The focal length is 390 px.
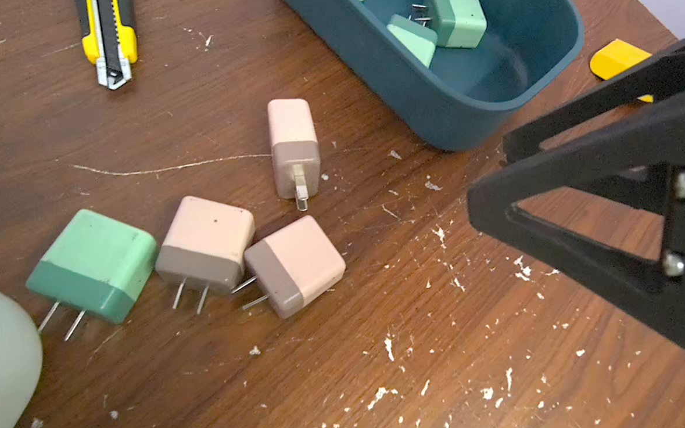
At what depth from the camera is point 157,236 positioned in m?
0.254

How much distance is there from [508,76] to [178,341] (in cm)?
32.5

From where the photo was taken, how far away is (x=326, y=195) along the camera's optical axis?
28.1cm

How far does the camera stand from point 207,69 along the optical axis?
311 millimetres

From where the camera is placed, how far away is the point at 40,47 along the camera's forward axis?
0.300 metres

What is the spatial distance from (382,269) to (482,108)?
11.9 cm

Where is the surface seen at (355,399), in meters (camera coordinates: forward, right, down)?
(0.227, 0.009, 0.104)

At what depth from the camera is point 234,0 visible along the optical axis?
342 mm

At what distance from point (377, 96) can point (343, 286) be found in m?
0.151

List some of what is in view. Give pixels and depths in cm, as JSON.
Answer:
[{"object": "green plug", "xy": [92, 263], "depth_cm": 21.8}]

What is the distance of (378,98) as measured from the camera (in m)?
0.321

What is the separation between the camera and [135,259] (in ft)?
0.732

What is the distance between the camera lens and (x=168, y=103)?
295mm

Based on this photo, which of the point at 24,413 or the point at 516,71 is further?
the point at 516,71

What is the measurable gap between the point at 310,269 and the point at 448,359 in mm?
106

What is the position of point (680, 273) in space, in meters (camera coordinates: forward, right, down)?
(0.095, 0.094, 0.015)

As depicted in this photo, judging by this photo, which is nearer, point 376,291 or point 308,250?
point 308,250

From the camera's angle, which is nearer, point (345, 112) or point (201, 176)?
point (201, 176)
